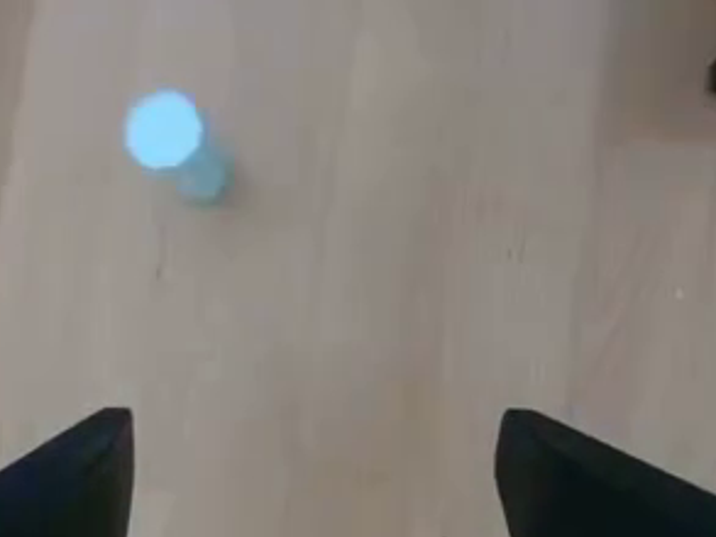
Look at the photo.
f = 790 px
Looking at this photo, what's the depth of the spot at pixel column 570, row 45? About 32.8cm.
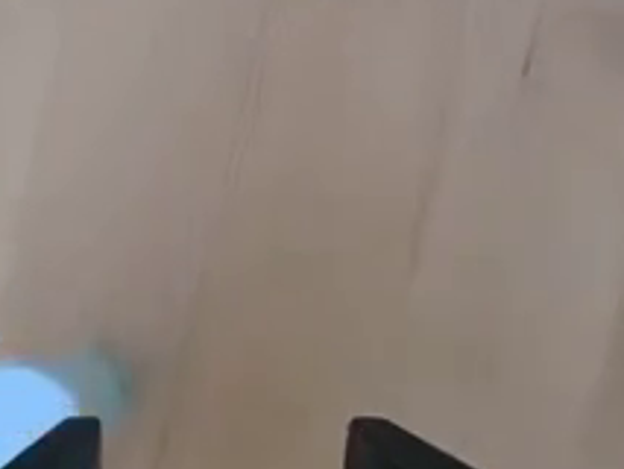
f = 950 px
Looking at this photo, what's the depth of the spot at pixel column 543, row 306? About 23.0cm.
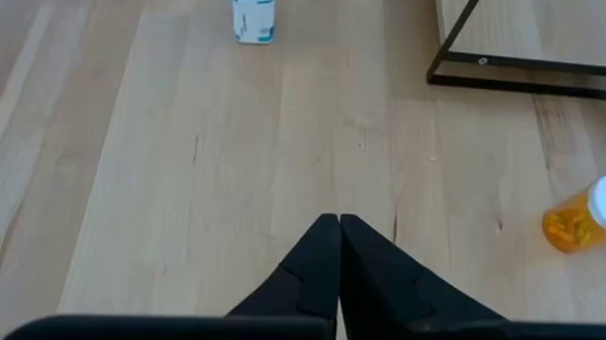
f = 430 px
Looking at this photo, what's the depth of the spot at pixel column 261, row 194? About 33.9cm.
